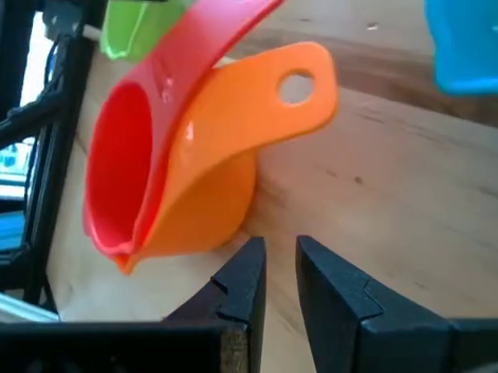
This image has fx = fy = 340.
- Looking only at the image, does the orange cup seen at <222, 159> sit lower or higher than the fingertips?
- The orange cup seen at <222, 159> is higher in the image.
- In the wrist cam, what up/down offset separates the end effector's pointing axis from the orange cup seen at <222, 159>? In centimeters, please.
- Offset is 2.7 centimetres up.
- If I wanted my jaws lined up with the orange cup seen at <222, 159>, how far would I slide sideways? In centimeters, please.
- Something like 1.9 centimetres to the left.
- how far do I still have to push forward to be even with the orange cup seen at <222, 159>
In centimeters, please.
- About 1.0 centimetres.
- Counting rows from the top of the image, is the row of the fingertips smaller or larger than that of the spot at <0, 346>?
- The row number is smaller for the fingertips.
